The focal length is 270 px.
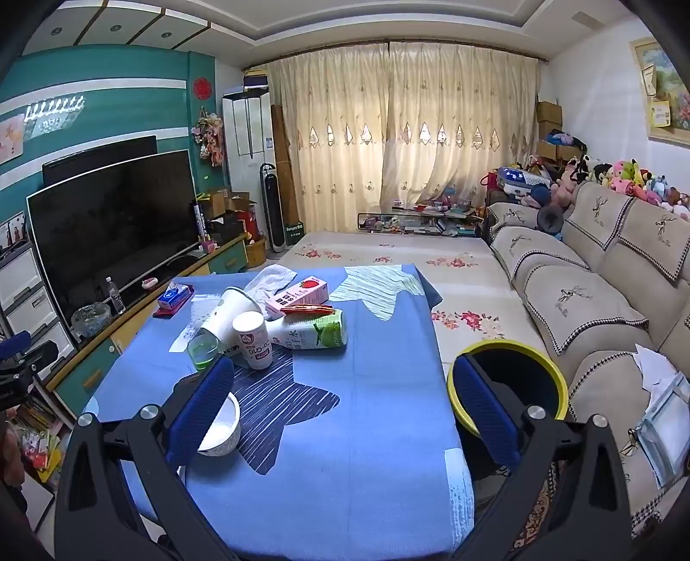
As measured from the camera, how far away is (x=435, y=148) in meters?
2.448

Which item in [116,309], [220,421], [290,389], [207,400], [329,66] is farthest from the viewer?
[329,66]

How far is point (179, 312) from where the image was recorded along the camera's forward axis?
535 mm

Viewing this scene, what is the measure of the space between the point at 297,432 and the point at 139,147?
221.5cm

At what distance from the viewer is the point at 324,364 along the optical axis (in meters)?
0.387

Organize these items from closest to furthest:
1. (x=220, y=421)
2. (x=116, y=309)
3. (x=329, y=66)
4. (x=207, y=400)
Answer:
(x=207, y=400)
(x=220, y=421)
(x=116, y=309)
(x=329, y=66)

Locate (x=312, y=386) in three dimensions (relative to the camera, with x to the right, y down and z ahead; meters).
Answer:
(-0.042, 0.145, 0.350)

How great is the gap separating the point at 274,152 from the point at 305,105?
26.41 inches

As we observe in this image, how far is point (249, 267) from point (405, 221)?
161.0 centimetres

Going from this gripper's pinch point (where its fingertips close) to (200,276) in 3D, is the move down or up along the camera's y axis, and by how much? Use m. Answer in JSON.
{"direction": "up", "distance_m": 0.052}

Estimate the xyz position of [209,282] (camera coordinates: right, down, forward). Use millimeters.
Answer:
(-341, -1, 622)

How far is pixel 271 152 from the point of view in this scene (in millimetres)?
2487

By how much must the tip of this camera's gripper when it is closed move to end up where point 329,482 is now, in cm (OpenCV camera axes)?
(-1.5, 17.6, 9.5)

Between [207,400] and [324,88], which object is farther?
[324,88]

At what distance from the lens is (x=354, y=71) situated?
7.213 feet

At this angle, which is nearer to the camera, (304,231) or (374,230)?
(374,230)

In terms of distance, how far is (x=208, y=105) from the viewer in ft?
6.734

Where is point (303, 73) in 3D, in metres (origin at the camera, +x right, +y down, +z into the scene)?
(-0.442, -2.369, 2.301)

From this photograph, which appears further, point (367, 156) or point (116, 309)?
point (367, 156)

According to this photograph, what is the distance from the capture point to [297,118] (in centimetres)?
259.2

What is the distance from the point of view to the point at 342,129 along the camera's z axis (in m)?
2.578

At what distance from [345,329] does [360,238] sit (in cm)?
216.3

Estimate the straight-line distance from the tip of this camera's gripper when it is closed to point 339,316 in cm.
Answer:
27.1

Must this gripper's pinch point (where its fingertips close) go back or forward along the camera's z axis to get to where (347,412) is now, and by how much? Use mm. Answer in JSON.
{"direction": "forward", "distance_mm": 178}

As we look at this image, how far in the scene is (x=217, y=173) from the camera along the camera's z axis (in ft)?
7.938

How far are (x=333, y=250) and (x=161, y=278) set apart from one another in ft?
4.682

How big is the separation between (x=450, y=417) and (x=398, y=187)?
283.9 centimetres
